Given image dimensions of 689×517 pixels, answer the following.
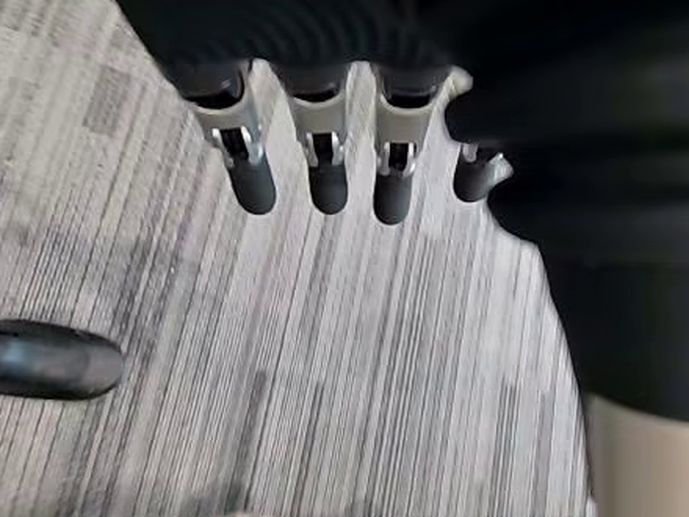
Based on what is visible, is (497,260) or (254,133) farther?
(497,260)

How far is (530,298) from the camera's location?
2.280 ft

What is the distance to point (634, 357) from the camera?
0.198 feet

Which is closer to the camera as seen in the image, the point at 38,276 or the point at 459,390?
the point at 38,276

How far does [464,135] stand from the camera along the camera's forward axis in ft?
0.22

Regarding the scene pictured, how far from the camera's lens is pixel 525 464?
2.108 feet

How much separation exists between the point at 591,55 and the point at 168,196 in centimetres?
52.9

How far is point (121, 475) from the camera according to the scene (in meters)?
0.47

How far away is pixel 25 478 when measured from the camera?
0.44 metres

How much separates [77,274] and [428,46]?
19.81 inches

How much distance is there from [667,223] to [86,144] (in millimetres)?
561

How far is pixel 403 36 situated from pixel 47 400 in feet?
1.65

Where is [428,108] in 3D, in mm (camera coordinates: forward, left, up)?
(137, -24, 43)

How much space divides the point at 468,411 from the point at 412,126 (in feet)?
1.83

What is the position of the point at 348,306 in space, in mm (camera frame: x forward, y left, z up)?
(586, -5, -60)

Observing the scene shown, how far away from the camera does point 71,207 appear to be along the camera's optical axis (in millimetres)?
493

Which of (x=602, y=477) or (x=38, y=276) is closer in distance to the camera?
(x=602, y=477)

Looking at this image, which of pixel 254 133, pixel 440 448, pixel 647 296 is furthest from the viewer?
pixel 440 448

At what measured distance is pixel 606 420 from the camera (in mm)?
68

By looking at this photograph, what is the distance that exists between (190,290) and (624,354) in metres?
0.50

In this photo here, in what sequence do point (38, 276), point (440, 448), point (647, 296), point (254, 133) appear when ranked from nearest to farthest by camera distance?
1. point (647, 296)
2. point (254, 133)
3. point (38, 276)
4. point (440, 448)

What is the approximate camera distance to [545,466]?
25.82 inches

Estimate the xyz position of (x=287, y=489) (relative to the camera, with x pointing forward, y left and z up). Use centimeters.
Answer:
(52.3, 6.4, -25.9)
